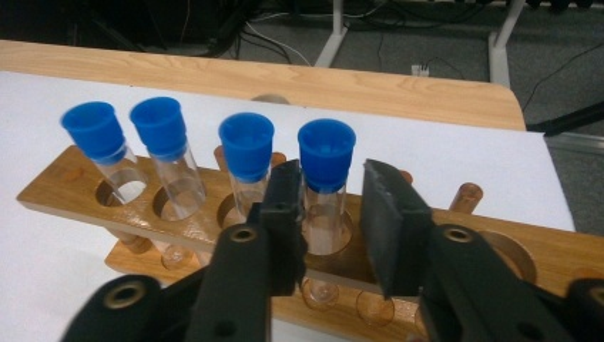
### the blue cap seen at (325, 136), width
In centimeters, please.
I'd estimate 1.2 cm.

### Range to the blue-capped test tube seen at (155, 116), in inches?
About 4.1 in from the camera.

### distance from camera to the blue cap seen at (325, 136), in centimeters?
8.0 cm.

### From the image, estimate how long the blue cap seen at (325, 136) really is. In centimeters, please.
It's about 1.9 cm long.

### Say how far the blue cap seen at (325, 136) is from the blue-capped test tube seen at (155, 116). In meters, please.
My estimate is 0.061 m.

